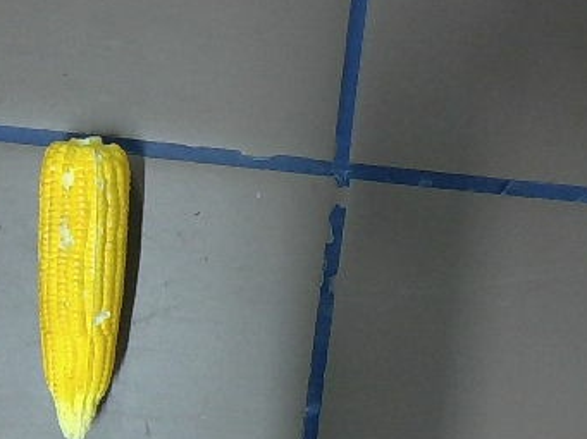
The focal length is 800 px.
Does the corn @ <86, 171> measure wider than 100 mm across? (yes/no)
no
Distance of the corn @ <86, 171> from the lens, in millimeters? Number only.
453
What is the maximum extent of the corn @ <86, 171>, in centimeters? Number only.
18.7
